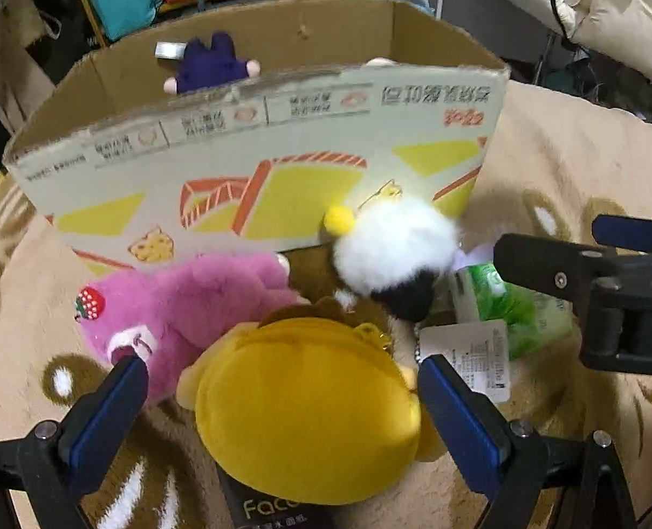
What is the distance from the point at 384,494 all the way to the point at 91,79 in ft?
1.052

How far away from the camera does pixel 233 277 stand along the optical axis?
0.482 ft

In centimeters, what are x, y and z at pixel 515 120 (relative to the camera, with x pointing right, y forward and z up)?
(20.8, 29.1, 15.1)

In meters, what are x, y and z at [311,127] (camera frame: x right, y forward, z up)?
(-0.005, 0.125, 0.055)

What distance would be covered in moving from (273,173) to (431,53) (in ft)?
0.472

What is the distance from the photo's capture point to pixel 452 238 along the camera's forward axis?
6.38 inches

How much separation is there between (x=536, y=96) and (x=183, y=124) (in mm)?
439

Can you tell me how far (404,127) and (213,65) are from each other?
141 mm

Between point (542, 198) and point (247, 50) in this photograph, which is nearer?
point (247, 50)

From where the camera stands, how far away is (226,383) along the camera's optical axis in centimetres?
10.7

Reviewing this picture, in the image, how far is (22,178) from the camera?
96mm

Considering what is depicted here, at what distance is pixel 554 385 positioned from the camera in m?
0.160

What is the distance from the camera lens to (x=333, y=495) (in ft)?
0.341

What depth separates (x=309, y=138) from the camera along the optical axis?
0.425 feet

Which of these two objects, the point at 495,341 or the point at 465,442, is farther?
the point at 495,341

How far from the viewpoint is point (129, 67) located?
18.4 centimetres

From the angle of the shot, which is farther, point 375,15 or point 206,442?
point 375,15

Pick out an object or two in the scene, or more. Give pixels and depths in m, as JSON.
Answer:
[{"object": "dark flat packet", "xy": [289, 526], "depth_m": 0.112}, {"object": "beige brown-patterned carpet", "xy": [18, 291], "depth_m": 0.184}, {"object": "open printed cardboard box", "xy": [267, 167], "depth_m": 0.137}, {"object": "round yellow plush toy", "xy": [308, 415], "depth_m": 0.103}, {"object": "purple plush doll", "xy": [211, 60], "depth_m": 0.184}]
